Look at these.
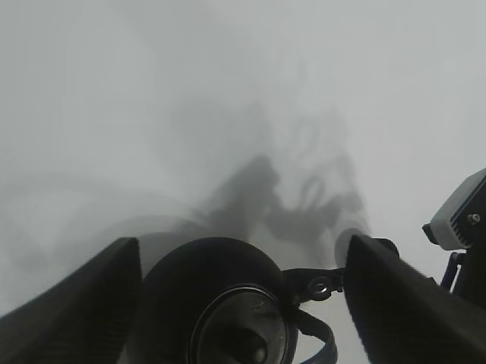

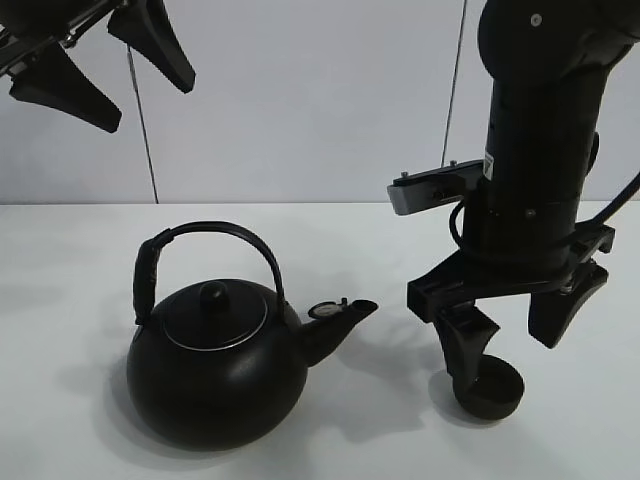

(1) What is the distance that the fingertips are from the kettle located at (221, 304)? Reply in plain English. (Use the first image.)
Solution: 0.148 m in a straight line.
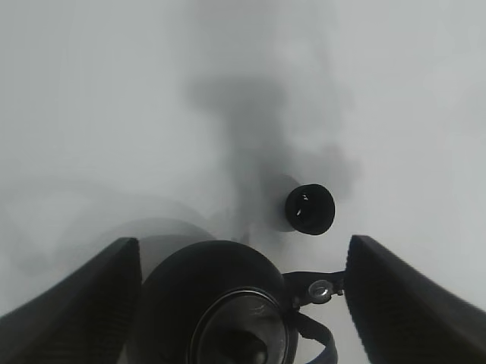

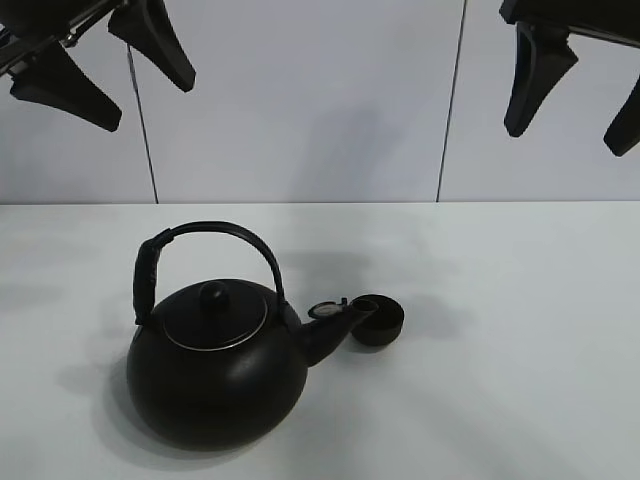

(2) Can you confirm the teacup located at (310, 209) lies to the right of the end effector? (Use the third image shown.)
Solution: yes
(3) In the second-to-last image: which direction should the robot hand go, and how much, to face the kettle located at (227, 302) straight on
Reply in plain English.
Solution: It needs 0.008 m left and 0.107 m down.
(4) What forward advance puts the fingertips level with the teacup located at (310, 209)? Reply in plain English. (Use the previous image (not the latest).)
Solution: About 0.244 m along the axis.
